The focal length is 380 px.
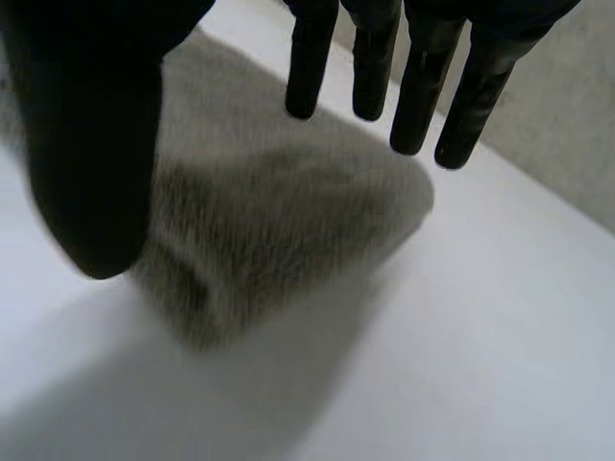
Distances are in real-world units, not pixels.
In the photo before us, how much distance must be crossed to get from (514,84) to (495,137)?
0.270 ft

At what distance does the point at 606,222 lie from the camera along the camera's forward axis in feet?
1.846

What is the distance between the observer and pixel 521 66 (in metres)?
0.563

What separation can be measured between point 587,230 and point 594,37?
0.262m

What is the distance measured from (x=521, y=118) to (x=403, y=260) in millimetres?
434

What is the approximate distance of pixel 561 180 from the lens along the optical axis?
22.79 inches

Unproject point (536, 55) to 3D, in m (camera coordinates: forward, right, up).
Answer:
(0.548, 0.340, 0.252)

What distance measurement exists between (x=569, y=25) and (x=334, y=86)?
0.343 meters

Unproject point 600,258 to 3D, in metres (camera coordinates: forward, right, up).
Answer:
(0.459, 0.362, -0.039)

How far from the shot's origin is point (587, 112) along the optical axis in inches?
21.15

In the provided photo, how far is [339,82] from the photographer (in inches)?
20.08

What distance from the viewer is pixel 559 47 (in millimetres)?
532

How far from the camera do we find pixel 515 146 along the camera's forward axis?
1.966ft

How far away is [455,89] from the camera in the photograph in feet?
2.039

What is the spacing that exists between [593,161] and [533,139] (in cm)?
8.6

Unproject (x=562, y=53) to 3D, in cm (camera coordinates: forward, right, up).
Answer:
(53.2, 36.7, 24.7)

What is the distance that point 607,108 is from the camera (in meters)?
0.524

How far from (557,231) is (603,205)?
16.7 centimetres
